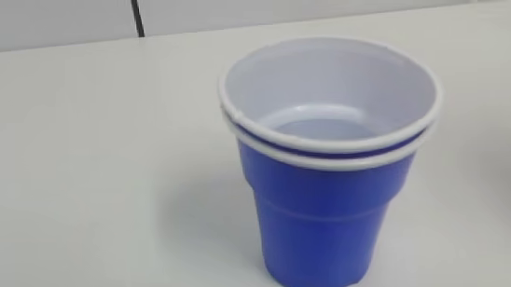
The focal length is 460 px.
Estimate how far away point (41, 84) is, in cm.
32.3
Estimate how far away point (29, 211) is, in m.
0.229
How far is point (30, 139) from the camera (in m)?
0.275
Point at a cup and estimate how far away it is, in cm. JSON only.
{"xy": [330, 116], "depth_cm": 20.0}
